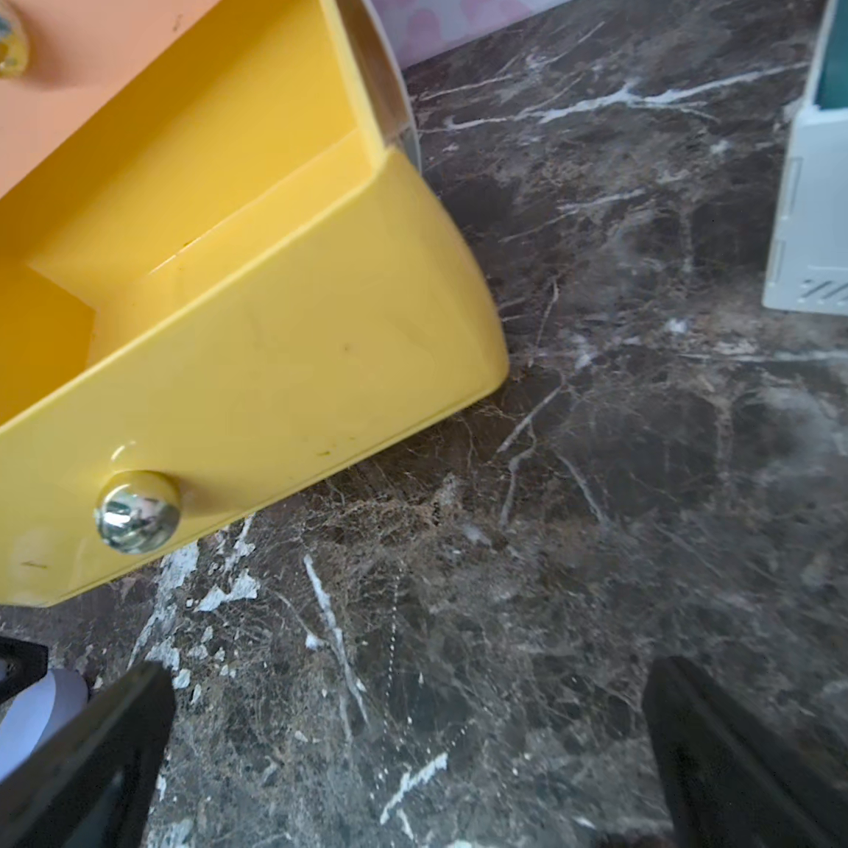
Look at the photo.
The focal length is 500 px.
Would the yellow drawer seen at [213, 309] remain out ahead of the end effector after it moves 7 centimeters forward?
no
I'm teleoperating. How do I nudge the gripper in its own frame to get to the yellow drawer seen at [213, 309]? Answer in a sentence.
Using the gripper's own axes, the move from the fingertips to the yellow drawer seen at [213, 309] is 1.6 inches to the left, 2.3 inches up and 1.6 inches forward.
